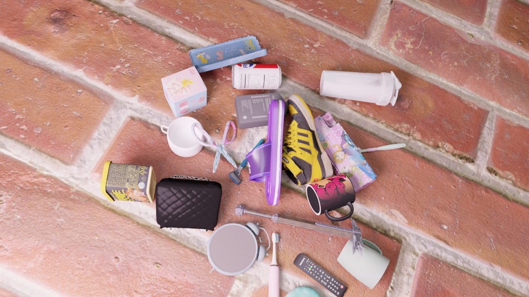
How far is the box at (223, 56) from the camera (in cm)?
108.6
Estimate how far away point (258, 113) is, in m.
1.022
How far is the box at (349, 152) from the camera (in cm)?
102.1
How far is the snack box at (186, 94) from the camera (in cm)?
100.2
